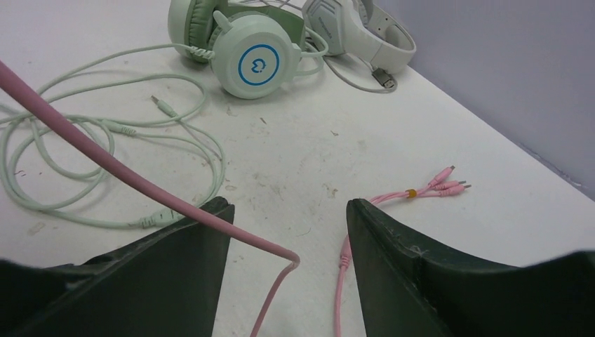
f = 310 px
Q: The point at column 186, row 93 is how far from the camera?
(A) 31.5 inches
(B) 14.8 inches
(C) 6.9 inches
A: (B) 14.8 inches
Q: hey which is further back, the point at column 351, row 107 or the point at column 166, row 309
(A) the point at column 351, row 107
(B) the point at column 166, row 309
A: (A) the point at column 351, row 107
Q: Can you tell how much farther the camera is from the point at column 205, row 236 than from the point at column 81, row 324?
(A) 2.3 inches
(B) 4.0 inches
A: (A) 2.3 inches
